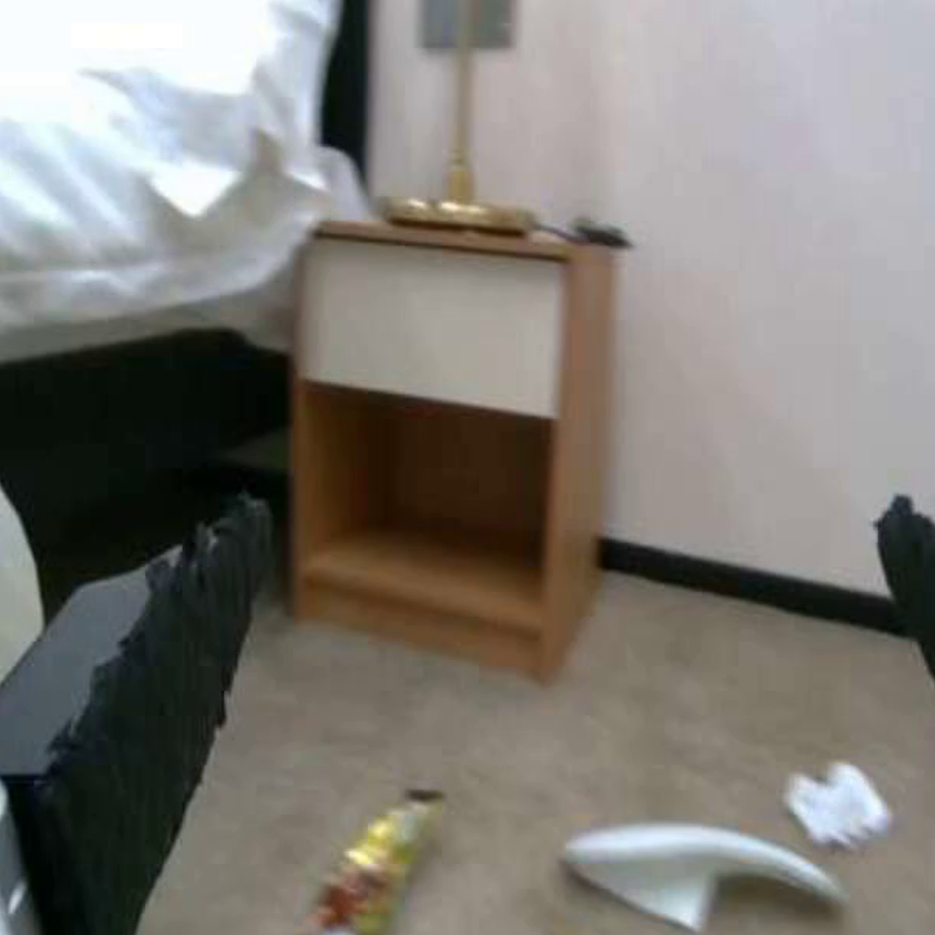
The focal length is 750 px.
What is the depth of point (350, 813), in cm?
76.7
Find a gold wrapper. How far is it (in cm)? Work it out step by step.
Position in the image: (356, 904)
Edge pixels: (325, 881), (393, 915)
Size in pixels = √((393 − 325)² + (915 − 881)²) = 76 px
Actual size ≈ 7.0 cm
Distance = focal length × actual size / size in pixels = 750 × 7.0 / 76 = 69.1 cm
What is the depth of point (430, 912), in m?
0.66
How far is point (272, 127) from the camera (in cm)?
85.0
